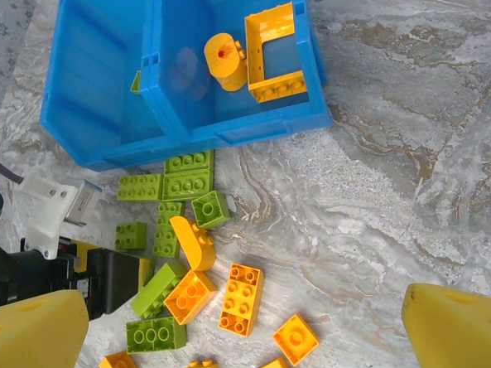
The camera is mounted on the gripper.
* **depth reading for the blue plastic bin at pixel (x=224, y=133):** 13 inches
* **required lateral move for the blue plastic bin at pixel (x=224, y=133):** Left
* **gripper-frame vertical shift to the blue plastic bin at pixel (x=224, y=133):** 1 inch down
